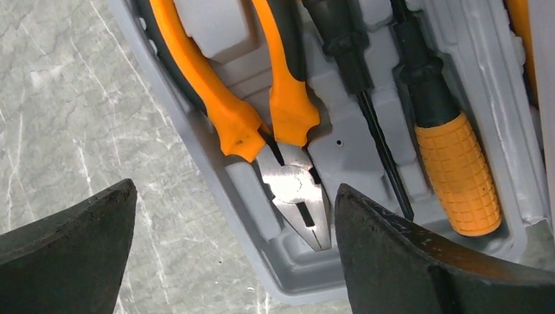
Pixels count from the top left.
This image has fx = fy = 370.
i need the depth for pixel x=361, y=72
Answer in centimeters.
14.9 centimeters
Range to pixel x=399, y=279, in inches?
3.4 inches
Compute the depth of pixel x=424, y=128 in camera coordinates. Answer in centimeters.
15.0 centimeters
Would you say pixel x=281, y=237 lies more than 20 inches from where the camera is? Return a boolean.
false
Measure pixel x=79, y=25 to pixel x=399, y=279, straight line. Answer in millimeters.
183 millimeters
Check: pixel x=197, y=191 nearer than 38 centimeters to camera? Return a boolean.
true
